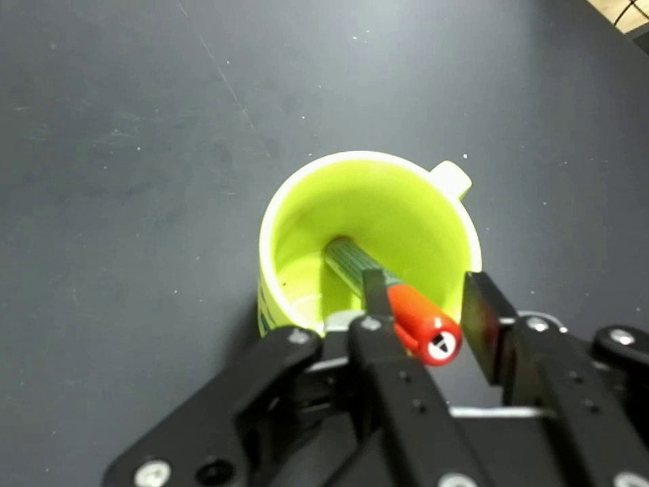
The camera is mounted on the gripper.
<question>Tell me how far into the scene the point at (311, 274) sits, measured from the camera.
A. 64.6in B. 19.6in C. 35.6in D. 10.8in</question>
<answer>D</answer>
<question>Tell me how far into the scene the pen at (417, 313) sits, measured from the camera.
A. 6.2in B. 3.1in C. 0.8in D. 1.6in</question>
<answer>A</answer>
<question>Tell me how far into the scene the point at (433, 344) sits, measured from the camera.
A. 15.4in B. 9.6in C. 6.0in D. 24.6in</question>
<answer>C</answer>
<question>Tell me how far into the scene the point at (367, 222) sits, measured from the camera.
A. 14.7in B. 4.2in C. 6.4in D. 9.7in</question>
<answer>D</answer>
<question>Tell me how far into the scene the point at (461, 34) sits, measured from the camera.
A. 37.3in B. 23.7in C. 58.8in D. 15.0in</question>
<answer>D</answer>
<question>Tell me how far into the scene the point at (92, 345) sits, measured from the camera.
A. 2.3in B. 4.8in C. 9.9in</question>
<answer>C</answer>
